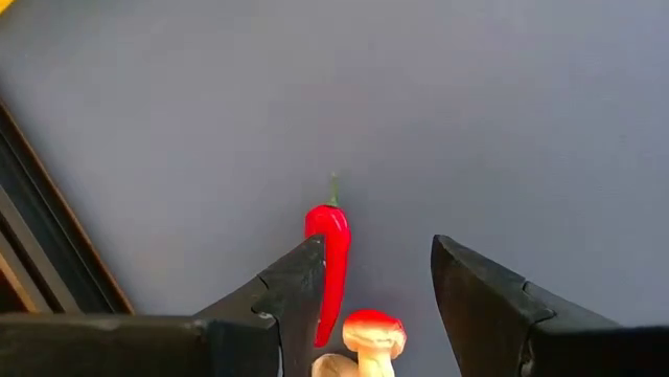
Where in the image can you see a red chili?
(329, 263)

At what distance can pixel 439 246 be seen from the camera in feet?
0.317

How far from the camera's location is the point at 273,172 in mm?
141

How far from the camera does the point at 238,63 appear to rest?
0.441 ft

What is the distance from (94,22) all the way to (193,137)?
6.2cm

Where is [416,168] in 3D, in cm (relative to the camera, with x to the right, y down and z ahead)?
(3.1, -0.9, 13.4)

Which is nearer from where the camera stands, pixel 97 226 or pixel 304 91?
pixel 304 91

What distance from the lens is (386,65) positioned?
128mm

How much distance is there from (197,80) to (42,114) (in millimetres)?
76

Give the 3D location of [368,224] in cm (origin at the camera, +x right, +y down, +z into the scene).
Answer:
(1.3, 1.4, 14.1)

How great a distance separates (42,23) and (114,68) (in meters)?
0.036

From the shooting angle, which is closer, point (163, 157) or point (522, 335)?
point (522, 335)

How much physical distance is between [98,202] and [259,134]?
8.5cm

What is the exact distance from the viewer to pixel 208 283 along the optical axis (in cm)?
15.5

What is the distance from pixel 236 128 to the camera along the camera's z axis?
14.0 cm

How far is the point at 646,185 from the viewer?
0.124 meters

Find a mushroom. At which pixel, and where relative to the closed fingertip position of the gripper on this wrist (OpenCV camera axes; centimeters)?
(368,335), offset (0.2, 3.6, 1.9)

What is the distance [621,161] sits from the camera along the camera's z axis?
0.124 metres

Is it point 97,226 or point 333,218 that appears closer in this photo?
point 333,218
